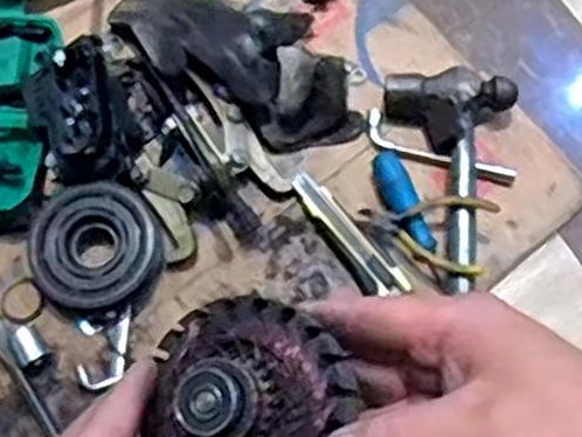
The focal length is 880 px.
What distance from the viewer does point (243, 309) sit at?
1.080 feet

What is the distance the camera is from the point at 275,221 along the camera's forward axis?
0.809 meters

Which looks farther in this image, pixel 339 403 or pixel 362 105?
pixel 362 105

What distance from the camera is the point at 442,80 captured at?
2.674ft

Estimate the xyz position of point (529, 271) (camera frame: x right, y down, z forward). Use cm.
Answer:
(21.9, 4.9, 81.0)

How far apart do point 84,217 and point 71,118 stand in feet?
0.286

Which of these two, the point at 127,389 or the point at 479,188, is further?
the point at 479,188

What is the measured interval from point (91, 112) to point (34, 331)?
19.7 centimetres

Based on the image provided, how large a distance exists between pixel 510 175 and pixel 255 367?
55.5 centimetres

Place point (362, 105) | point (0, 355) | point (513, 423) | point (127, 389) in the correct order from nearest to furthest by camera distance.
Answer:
point (513, 423) < point (127, 389) < point (0, 355) < point (362, 105)

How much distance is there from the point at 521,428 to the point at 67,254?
1.820ft

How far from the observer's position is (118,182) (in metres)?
0.775

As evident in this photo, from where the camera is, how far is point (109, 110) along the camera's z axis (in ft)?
2.548

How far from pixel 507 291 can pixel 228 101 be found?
31.2 cm

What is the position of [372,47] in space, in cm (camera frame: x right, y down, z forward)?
(8.0, -17.0, 87.2)

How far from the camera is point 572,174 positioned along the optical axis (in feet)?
2.737

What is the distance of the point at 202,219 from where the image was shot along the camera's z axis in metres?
0.806

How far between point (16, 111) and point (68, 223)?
0.417ft

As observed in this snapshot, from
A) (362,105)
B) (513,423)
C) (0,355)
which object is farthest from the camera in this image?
(362,105)

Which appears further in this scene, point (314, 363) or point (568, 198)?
point (568, 198)

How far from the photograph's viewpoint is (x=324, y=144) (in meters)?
0.823

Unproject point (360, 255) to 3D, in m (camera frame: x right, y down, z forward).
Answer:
(0.062, 0.033, 0.788)

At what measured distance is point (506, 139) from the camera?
0.839 meters
